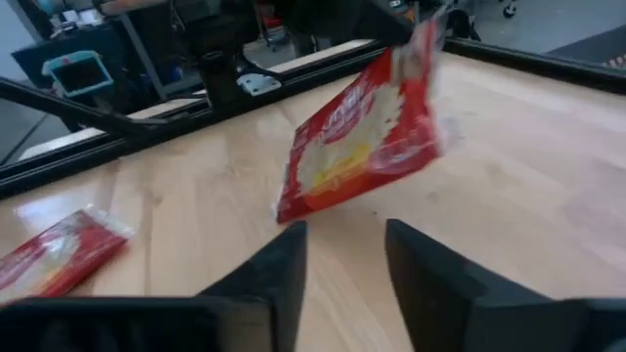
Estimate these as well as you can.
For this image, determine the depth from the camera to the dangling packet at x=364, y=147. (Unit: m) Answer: 0.192 meters
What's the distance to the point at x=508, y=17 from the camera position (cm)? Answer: 306.6 centimeters
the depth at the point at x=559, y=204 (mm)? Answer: 231 millimeters
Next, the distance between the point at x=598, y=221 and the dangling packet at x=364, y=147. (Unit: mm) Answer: 172 millimeters
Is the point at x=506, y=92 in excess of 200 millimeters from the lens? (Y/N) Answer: Y
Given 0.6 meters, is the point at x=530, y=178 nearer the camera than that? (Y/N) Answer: Y
